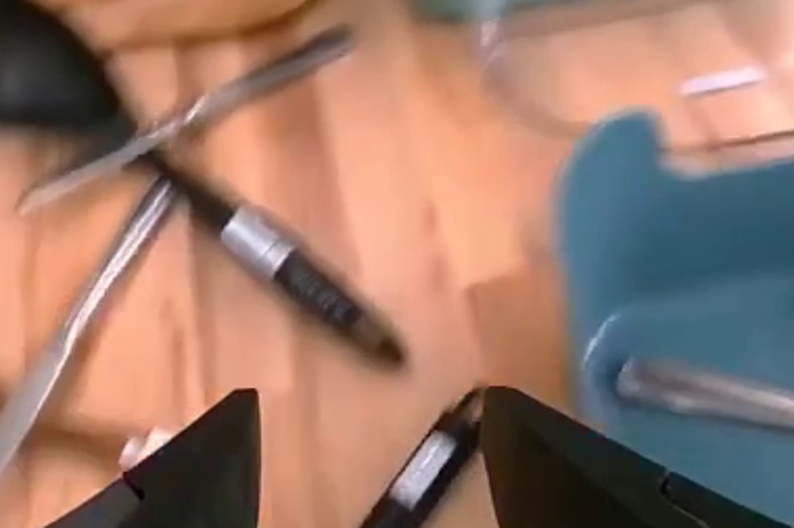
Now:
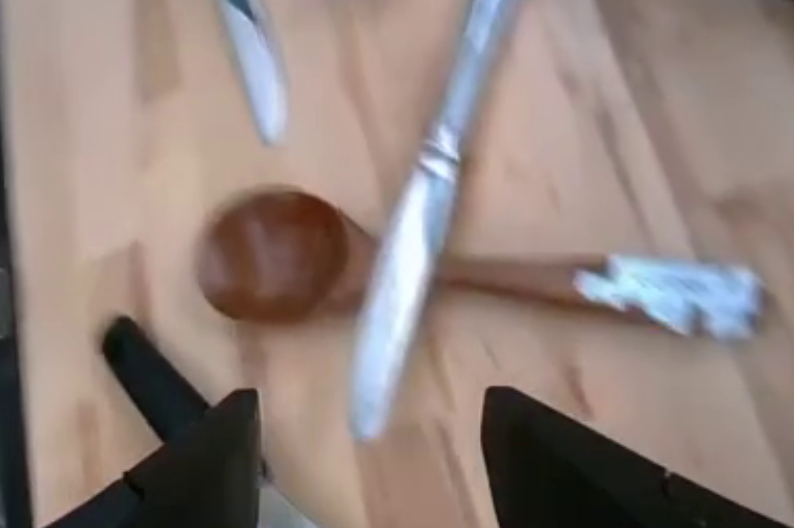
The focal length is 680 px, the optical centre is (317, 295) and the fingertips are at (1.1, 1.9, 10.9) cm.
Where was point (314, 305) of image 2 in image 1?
out of view
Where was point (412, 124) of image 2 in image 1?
[54, 319]
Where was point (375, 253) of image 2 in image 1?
[2, 406]
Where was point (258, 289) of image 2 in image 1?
out of view
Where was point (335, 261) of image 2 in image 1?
out of view
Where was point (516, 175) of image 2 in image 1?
[114, 364]
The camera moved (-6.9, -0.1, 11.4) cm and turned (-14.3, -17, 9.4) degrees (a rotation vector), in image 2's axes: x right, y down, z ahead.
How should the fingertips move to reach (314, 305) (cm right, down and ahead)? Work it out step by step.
Match in image 1: out of view, so can't triangulate
Estimated depth: about 25.8 cm
Right of the camera = (x - centre x) * depth / focal length = (314 - 317) * 25.8 / 680 = -0.1 cm
Down from the camera = (y - centre y) * depth / focal length = (305 - 295) * 25.8 / 680 = 0.4 cm
From the fingertips = (right, down, depth) - fingertips = (-0.1, 0.4, 25.8) - (1.1, 1.9, 10.9) = (-1.2, -1.5, 14.9) cm
Between the fingers? no
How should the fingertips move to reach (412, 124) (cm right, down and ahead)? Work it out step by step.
Match in image 1: (54, 319)
Lens distortion: small
Corrected for the turn = (54, 319) rotated by (14.3, 17, -9.4) degrees = (259, 175)
Disparity in x = 259 - 412 = -153 px
Pixels from centre = 259 - 317 = -58 px
Depth = (focal length * move right - pixels from centre * move ahead) / disparity = (680 * (-6.9) - (-58) * 11.4) / (-153) = (-4692 - (-661.2)) / (-153) = -4030.8 / (-153) = 26.3 cm
Right of the camera = (x - centre x) * depth / focal length = (412 - 317) * 26.3 / 680 = 3.7 cm
Down from the camera = (y - centre y) * depth / focal length = (124 - 295) * 26.3 / 680 = -6.6 cm
From the fingertips = (right, down, depth) - fingertips = (3.7, -6.6, 26.3) - (1.1, 1.9, 10.9) = (2.6, -8.5, 15.4) cm
Between the fingers? no
